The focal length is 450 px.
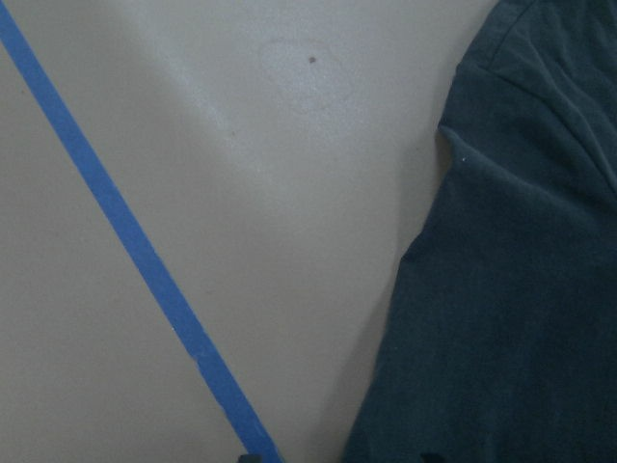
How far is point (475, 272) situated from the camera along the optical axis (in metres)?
0.204

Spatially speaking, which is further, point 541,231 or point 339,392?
point 541,231

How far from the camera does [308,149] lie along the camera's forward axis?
216 mm

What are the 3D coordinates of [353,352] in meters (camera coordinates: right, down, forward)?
(0.019, 0.050, 0.189)

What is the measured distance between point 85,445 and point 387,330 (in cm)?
12.6

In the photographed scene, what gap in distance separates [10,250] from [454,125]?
0.694 ft

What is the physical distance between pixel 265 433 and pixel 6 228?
0.452 ft

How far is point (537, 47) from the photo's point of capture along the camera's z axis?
0.806 feet

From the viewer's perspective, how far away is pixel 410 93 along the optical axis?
233 millimetres

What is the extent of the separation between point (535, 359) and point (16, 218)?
0.231 m

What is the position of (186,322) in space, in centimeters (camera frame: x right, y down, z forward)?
(-5.1, 3.7, 18.5)

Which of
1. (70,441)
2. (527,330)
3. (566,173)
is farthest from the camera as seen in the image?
(566,173)

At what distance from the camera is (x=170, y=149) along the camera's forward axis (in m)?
0.208

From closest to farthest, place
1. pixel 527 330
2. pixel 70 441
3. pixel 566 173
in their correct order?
pixel 70 441, pixel 527 330, pixel 566 173

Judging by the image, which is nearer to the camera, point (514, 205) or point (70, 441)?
point (70, 441)

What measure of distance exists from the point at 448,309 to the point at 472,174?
6.5cm

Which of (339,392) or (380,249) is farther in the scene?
(380,249)

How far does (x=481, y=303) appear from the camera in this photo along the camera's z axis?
20.0 centimetres

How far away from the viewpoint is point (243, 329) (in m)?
0.187

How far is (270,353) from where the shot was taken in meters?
0.185

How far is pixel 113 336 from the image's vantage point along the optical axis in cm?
18.0

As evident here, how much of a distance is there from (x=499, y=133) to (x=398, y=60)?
65mm

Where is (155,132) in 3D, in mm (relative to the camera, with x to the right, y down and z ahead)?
(-72, -47, 209)
